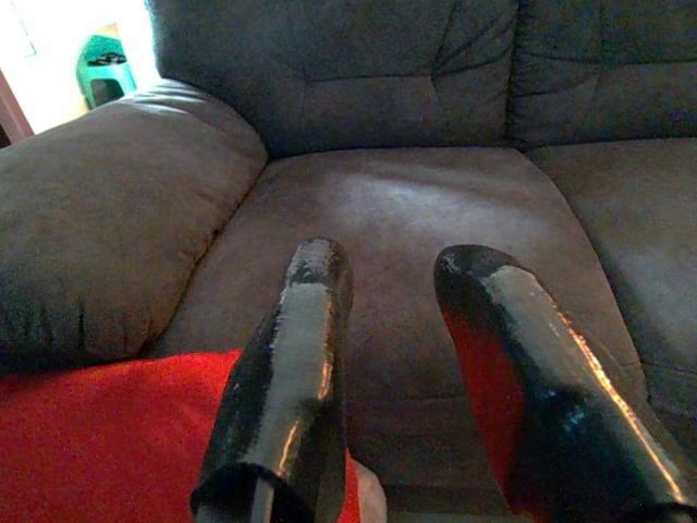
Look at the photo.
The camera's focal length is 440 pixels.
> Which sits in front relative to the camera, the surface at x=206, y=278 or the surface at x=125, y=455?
The surface at x=125, y=455
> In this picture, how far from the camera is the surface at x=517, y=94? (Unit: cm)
About 79.2cm
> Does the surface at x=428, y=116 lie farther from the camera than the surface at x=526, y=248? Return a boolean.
True
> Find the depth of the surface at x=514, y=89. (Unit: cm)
About 79.1cm
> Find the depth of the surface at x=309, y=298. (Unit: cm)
About 6.9cm
